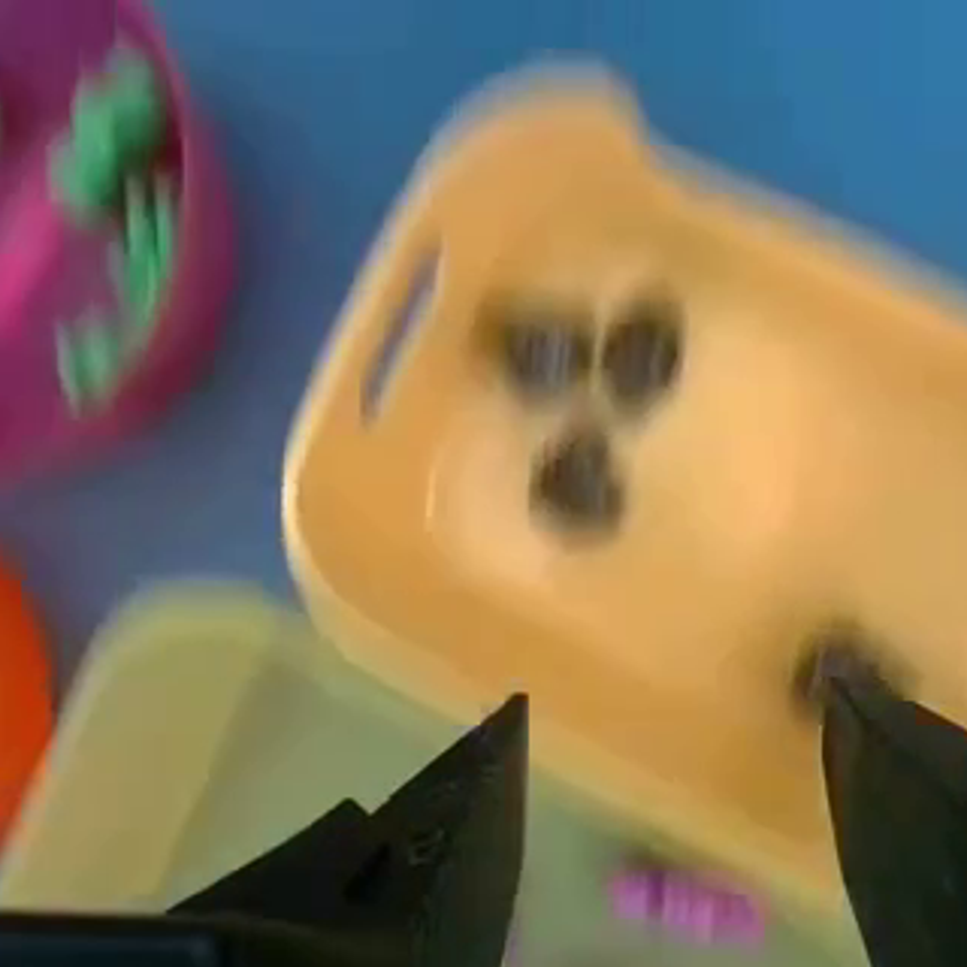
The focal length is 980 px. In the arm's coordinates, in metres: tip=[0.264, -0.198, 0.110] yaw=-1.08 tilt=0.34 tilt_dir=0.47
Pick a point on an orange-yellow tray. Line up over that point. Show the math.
Orange-yellow tray: pixel (950, 545)
Spot straight below the gripper: (607, 634)
Offset right in the picture ≈ 0.076 m
Offset up in the picture ≈ 0.019 m
Picture right, in the arm's axes = (cos(yaw), sin(yaw)) = (cos(-1.08), sin(-1.08)) = (0.471, -0.882)
Picture up, in the arm's axes = (-sin(yaw), cos(yaw)) = (0.882, 0.471)
Move = offset right * picture right + offset up * picture up = 0.076 * (0.471, -0.882) + 0.019 * (0.882, 0.471) = (0.053, -0.058) m
Target = tip + move = (0.264, -0.198) + (0.053, -0.058) = (0.317, -0.256) m
Length of the move = sqrt(0.053^2 + (-0.058)^2) = 0.079 m
Lined up before moving (within 0.02 m)? 0.079 >= 0.02, so no
